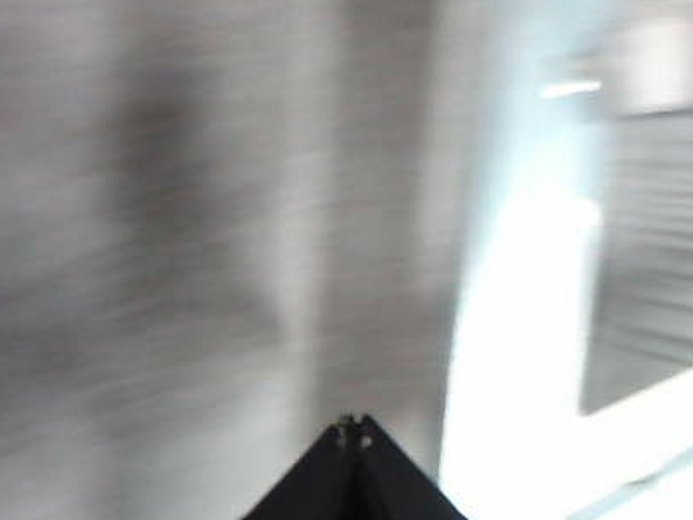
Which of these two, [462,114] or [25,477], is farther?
[462,114]

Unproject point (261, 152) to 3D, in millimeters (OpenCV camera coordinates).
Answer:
(-15, -19, 138)

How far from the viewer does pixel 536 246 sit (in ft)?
0.638

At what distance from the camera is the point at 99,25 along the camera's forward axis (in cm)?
11.7

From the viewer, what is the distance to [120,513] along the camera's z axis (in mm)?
132

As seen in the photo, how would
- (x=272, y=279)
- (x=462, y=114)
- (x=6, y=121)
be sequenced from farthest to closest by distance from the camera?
(x=462, y=114) > (x=272, y=279) > (x=6, y=121)

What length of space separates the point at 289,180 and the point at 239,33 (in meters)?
0.027

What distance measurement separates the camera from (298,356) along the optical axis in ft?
0.499

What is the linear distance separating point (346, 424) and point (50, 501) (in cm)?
4.8

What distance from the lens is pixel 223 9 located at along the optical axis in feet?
0.424

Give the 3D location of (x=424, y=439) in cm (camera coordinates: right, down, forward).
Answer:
(1.8, 4.2, 18.1)

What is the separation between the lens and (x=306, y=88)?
0.466ft

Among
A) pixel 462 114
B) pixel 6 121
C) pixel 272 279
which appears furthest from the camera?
pixel 462 114

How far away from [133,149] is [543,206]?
108mm

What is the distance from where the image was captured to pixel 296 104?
14.1cm

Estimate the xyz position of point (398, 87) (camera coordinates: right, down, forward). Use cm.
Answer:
(1.0, -3.4, 15.6)

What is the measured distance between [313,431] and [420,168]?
0.059 metres

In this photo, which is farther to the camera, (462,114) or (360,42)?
(462,114)

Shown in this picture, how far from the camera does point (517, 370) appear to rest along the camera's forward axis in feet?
0.653

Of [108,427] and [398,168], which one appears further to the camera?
[398,168]

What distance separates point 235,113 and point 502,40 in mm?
70

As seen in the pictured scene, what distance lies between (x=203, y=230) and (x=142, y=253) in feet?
0.037

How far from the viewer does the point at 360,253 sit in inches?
6.21
